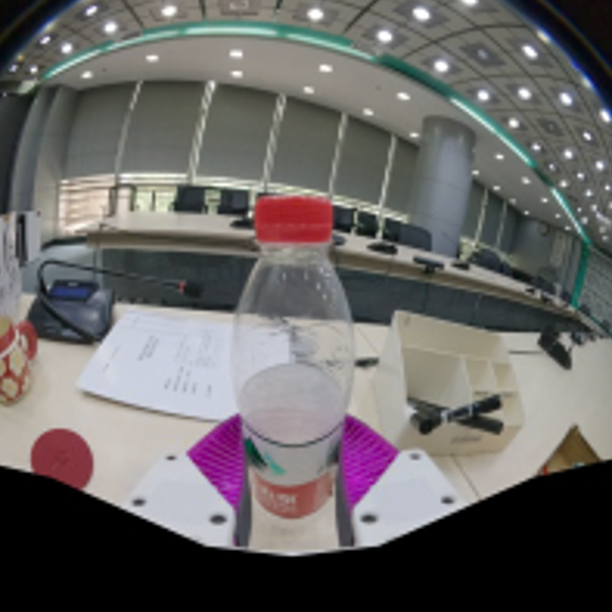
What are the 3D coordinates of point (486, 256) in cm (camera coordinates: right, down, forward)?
(270.9, -74.7, 335.2)

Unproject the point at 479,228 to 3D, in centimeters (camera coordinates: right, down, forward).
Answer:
(510.1, -226.5, 647.0)

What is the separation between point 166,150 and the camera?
3555 mm

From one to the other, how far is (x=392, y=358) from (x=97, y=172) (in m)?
5.12

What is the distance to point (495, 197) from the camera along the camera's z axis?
20.372 feet

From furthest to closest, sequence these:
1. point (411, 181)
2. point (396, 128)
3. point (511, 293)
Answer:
point (411, 181) > point (396, 128) > point (511, 293)

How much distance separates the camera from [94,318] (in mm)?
344

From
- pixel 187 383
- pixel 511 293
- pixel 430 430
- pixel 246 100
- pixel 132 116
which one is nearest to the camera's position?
pixel 430 430

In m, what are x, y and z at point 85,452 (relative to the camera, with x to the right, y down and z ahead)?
(-0.221, 0.148, 0.169)

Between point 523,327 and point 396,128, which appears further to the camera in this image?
point 396,128

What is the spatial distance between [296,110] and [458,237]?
366.5 centimetres

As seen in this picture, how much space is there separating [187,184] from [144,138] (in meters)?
1.26

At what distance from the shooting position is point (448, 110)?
277.3 cm

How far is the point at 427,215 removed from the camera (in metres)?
3.74

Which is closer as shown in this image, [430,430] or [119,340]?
[430,430]

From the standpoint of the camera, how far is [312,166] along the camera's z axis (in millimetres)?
4716

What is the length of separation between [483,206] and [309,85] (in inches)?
230.88

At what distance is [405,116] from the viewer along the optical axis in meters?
3.70

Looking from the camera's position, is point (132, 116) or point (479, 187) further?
point (479, 187)

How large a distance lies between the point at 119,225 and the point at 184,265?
512 millimetres

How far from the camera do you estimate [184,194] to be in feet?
12.46

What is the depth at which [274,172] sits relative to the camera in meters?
4.53

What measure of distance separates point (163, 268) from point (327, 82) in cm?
380.9
